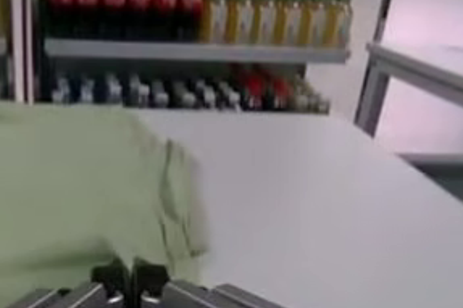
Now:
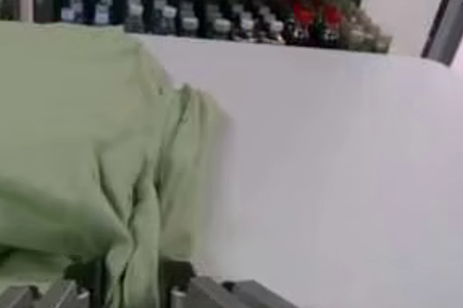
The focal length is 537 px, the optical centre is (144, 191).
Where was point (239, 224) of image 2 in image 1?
[206, 211]
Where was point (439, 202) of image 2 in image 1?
[327, 196]
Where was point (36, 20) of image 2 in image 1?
[32, 102]
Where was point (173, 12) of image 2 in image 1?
[147, 89]
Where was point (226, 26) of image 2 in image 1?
[192, 99]
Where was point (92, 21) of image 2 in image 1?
[79, 99]
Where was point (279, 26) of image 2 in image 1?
[237, 97]
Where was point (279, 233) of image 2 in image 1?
[230, 214]
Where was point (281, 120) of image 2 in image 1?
[231, 156]
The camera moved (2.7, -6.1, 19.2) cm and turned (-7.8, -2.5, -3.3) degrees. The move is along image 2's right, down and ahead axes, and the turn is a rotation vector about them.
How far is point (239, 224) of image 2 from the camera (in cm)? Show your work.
Same point in image 1: (206, 211)
Lens distortion: small
Without the rotation = (206, 211) rotated by (7.8, 2.5, 3.3) degrees = (231, 142)
Disparity in y = 142 - 224 = -82 px
Pixels from centre = 142 - 191 = -49 px
Depth = (focal length * move down - pixels from centre * move ahead) / disparity = (537 * (-6.1) - (-49) * 19.2) / (-82) = (-3275.7 - (-940.8)) / (-82) = -2334.9 / (-82) = 28.5 cm
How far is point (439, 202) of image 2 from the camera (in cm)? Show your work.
Same point in image 1: (327, 196)
Lens distortion: small
Without the rotation = (327, 196) rotated by (7.8, 2.5, 3.3) degrees = (356, 134)
Disparity in x = 356 - 439 = -83 px
Pixels from centre = 356 - 144 = 212 px
Depth = (focal length * move right - pixels from centre * move ahead) / disparity = (537 * 2.7 - 212 * 19.2) / (-83) = (1449.9 - 4070.4) / (-83) = -2620.5 / (-83) = 31.6 cm
